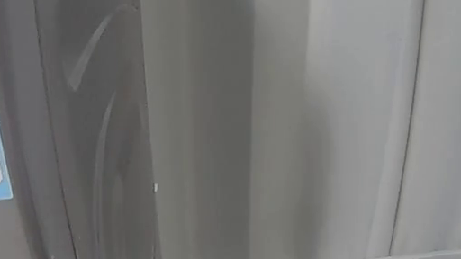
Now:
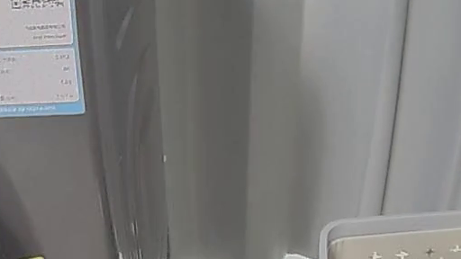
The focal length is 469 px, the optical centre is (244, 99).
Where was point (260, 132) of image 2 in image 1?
[263, 152]
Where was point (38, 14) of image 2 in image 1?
out of view
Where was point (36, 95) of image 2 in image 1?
out of view
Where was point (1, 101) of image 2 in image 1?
out of view
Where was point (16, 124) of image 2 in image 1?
out of view
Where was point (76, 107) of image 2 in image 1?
out of view
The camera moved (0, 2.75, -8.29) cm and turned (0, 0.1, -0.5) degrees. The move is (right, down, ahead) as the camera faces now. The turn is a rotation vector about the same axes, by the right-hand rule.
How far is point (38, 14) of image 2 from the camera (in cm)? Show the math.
Match in image 1: out of view, so can't triangulate
Depth by eye ≈ 22.1 cm
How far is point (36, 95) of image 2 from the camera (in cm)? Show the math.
Match in image 1: out of view, so can't triangulate
Depth by eye ≈ 23.5 cm
